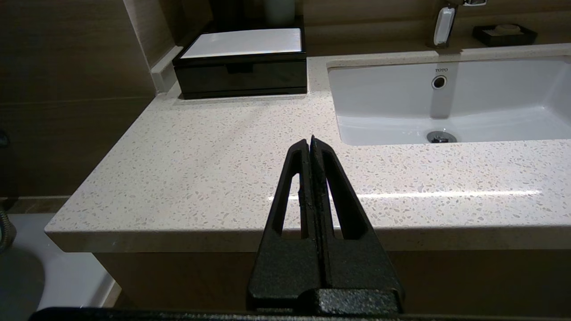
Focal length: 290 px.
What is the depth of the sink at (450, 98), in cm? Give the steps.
Physical span ≈ 15.2 cm
Edges: (449, 62), (451, 133)
Span in pixels = √((451 - 449)² + (133 - 62)²) = 71 px
Depth = focal length × physical span / span in pixels = 290 × 15.2 / 71 = 62.1 cm
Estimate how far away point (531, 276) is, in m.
0.32
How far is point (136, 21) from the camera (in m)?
0.46
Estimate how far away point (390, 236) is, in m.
0.28
